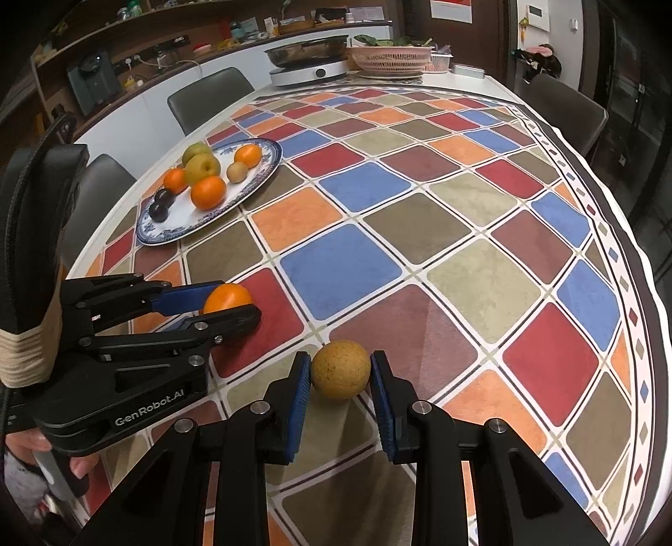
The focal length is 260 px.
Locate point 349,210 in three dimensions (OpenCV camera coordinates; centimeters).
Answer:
(0.8, -6.7, 21.4)

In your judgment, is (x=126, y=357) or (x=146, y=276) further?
(x=146, y=276)

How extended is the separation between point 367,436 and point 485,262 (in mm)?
142

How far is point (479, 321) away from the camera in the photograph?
14.5 cm

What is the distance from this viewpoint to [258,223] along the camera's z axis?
0.22m

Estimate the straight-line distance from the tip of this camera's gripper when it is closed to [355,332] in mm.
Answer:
28

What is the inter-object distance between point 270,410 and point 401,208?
0.19 meters

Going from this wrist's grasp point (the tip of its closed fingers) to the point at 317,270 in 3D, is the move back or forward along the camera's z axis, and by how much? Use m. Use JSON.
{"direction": "forward", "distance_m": 0.054}

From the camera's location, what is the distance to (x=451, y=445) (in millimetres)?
57

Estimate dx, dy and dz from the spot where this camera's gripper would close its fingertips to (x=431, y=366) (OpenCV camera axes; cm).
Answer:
(5.1, 0.7, 0.6)

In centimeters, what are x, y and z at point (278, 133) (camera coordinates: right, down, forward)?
(-9.8, -24.9, 35.1)

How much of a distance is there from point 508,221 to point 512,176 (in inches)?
3.51

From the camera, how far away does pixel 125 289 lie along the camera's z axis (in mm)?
118

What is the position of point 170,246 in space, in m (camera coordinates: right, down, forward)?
(-0.182, -0.046, 0.232)

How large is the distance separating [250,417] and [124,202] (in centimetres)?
52.0

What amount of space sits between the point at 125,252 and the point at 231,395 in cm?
26.8

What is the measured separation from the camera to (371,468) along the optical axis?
0.359 feet

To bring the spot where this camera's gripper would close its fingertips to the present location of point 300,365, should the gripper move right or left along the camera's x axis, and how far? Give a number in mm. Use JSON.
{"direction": "left", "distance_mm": 17}

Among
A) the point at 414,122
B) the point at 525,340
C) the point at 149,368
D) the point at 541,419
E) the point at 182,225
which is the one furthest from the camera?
the point at 414,122

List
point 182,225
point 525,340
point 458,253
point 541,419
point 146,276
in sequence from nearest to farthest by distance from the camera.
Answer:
point 541,419 < point 525,340 < point 458,253 < point 146,276 < point 182,225

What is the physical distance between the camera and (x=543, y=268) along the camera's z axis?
15.7 cm

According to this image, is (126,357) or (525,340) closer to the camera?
(126,357)

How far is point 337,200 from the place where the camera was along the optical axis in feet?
0.73

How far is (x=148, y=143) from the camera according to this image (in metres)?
0.74

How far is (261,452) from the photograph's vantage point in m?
0.06

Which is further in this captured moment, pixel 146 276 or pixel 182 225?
pixel 182 225

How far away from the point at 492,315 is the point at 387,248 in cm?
8.8
